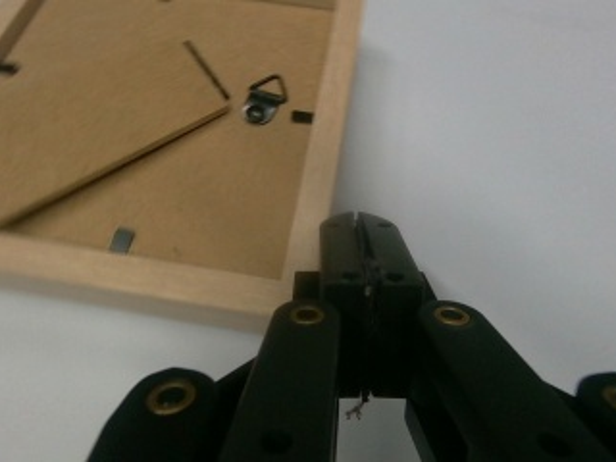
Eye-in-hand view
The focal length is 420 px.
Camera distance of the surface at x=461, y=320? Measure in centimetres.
7.0 centimetres.

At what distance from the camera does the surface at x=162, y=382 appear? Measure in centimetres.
6.0 centimetres.

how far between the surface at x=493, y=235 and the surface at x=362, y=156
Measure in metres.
0.052 metres.

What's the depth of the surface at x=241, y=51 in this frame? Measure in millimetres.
138 millimetres.

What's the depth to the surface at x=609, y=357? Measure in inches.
4.8 inches.

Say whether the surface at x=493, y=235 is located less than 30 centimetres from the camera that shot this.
Yes.

